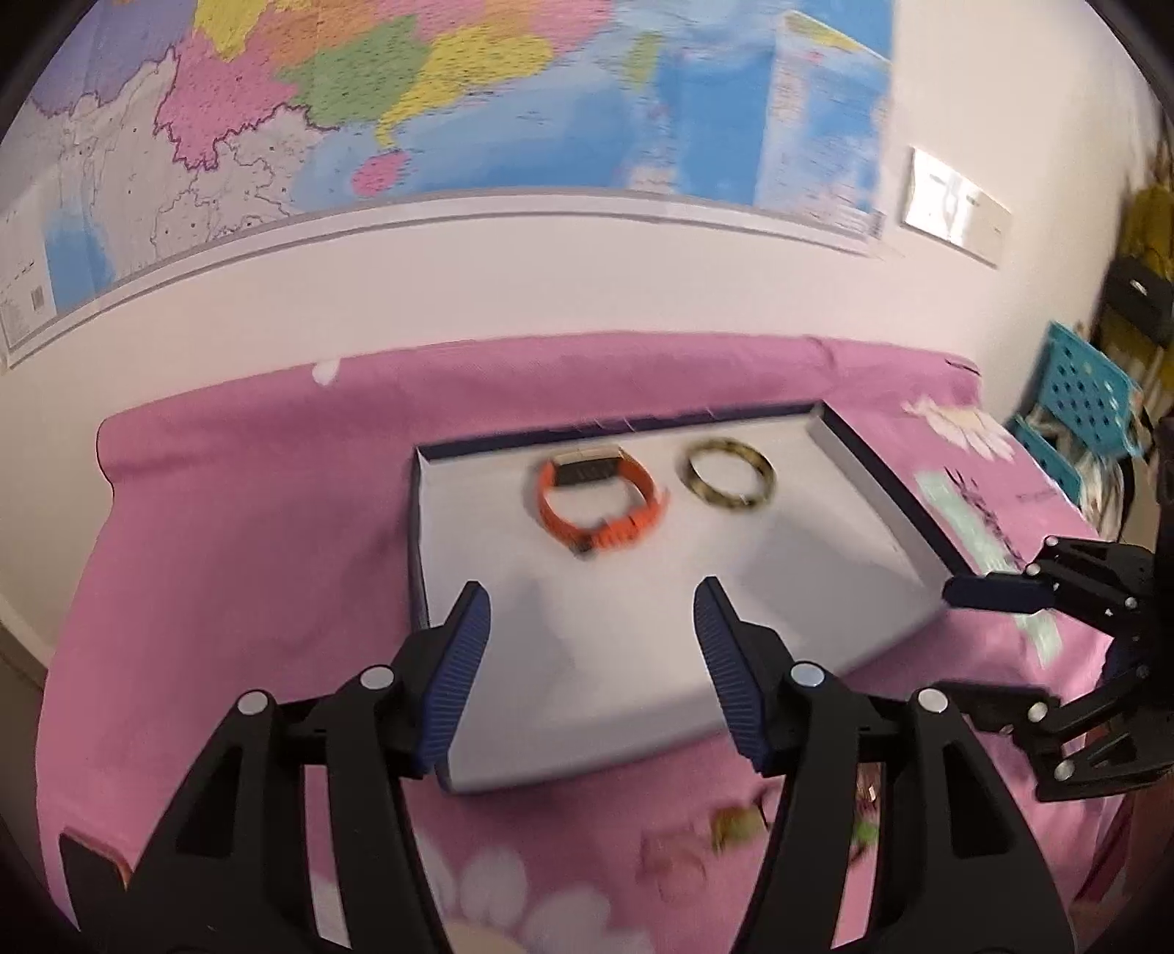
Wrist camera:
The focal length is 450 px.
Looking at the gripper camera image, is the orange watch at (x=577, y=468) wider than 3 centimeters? Yes.
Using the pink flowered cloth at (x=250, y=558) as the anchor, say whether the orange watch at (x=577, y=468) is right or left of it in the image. Right.
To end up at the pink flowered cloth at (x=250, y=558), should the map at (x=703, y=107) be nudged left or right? Left.
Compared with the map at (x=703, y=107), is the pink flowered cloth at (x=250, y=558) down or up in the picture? Down.
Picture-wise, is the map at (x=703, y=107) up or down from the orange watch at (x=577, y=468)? Up.
